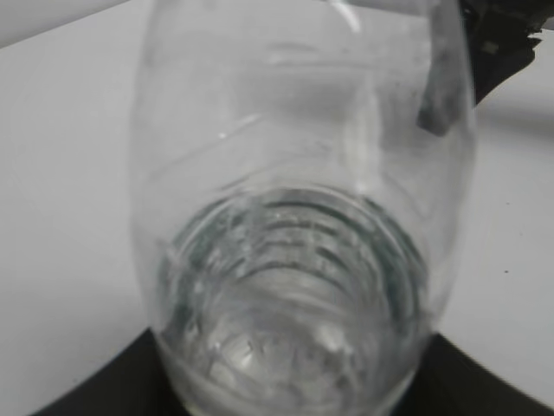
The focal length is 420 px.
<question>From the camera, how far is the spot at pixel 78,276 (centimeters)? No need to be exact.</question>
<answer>Around 18 cm.</answer>
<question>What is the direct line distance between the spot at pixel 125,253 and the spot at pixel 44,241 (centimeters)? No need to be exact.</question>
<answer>Around 4 cm.</answer>
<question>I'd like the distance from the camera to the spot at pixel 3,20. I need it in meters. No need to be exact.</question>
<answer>Around 0.40 m.</answer>
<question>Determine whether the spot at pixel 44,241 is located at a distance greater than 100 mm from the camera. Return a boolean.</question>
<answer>True</answer>
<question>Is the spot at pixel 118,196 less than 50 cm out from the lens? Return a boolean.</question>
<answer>True</answer>
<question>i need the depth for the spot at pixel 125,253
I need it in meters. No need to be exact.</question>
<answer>Around 0.19 m.</answer>
